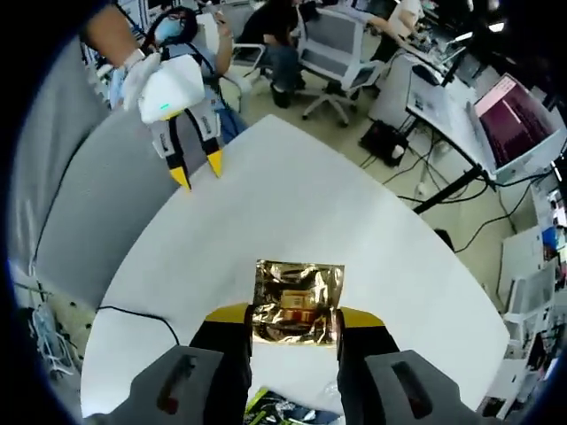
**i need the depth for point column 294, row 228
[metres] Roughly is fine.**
0.27 metres or so.

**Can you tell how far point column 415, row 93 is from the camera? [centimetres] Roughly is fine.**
I'd say 27 centimetres.

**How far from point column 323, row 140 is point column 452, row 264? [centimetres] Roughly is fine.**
They're about 123 centimetres apart.

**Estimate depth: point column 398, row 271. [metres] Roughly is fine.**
Depth: 0.27 metres.

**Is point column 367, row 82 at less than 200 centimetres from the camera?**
Yes

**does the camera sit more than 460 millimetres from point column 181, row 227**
No

